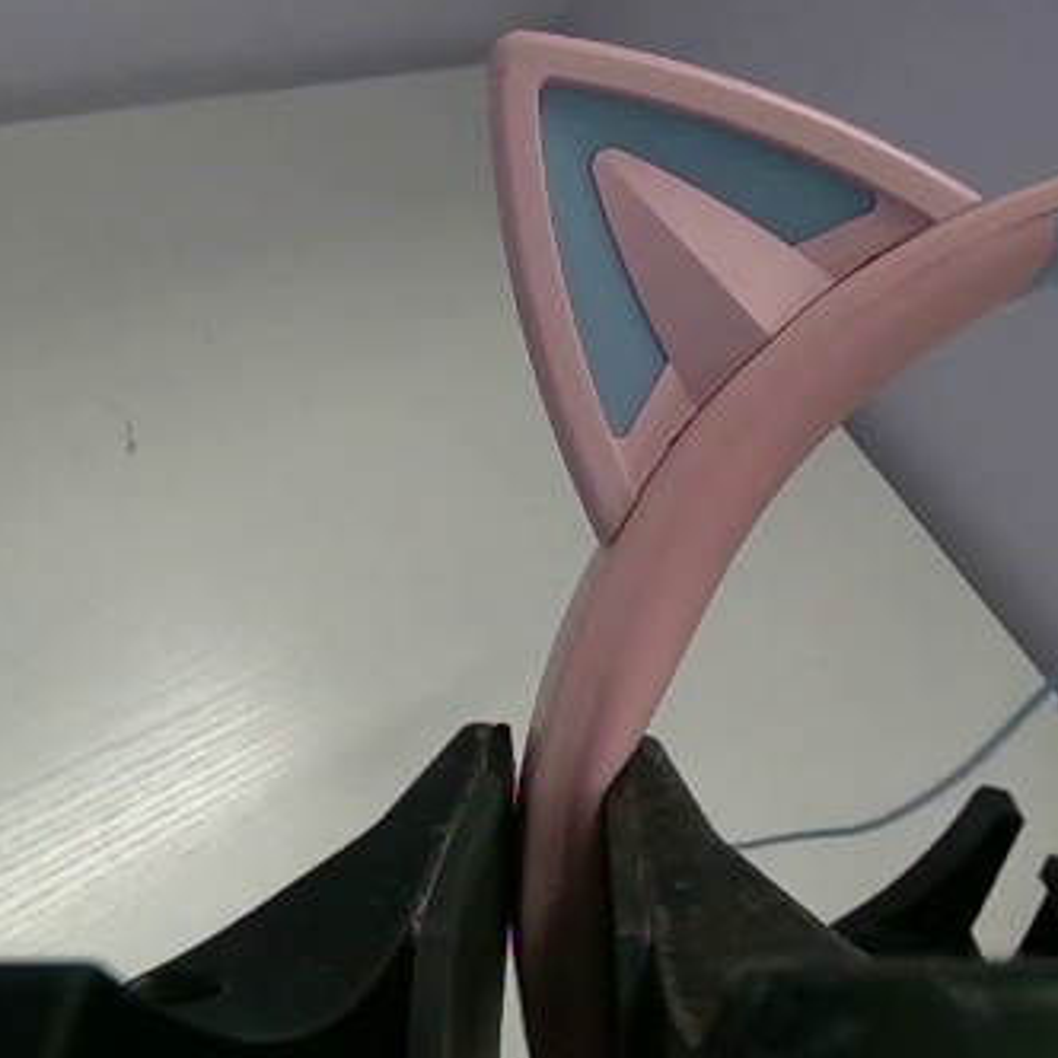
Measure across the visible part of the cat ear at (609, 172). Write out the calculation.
True size ≈ 4.0 cm
Edge pixels: (495, 48), (763, 339)
Apparent size = sqrt((763 - 495)^2 + (339 - 48)^2) = 396 px
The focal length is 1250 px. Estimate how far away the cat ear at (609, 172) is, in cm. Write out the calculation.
Depth = focal length * true size / apparent size = 1250 * 4.0 / 396 = 12.6 cm
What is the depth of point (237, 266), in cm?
64.9
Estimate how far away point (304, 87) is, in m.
0.749
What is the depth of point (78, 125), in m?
0.642
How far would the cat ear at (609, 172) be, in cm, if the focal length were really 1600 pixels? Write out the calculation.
Depth = focal length * true size / apparent size = 1600 * 4.0 / 396 = 16.2 cm
